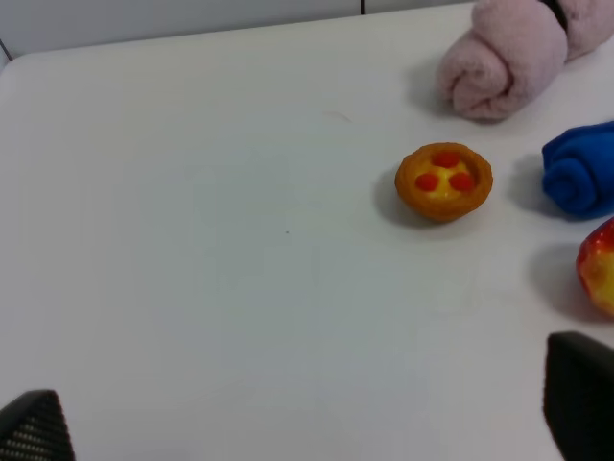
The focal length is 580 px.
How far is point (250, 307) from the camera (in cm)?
43.5
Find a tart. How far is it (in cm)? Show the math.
Pixel: (443, 181)
Edge pixels: (406, 157), (480, 204)
Apparent span = √((480 - 406)² + (204 - 157)²) = 88 px
Real span ≈ 7.2 cm
Distance = focal length × real span / apparent span = 580 × 7.2 / 88 = 47.5 cm
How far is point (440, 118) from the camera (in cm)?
54.8
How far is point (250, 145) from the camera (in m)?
0.55
